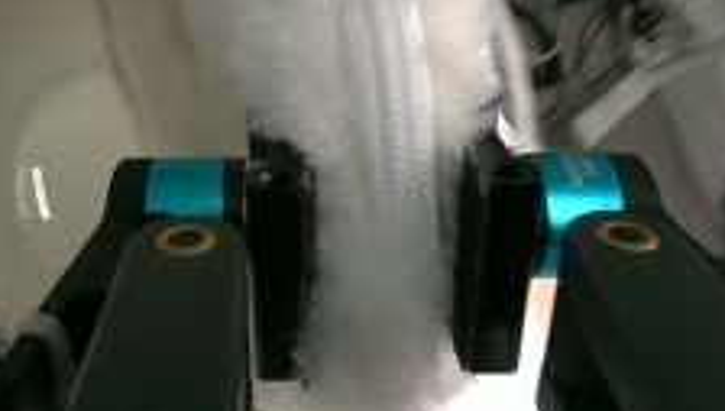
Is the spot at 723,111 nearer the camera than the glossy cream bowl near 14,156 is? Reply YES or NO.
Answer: NO.
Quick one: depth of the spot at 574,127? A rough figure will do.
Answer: 59 inches or so.
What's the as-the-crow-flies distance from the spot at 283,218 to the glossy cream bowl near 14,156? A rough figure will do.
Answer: Looks like 4 inches.
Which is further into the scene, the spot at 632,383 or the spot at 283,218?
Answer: The spot at 283,218.
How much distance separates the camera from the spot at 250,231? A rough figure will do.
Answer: The depth is 3 inches.
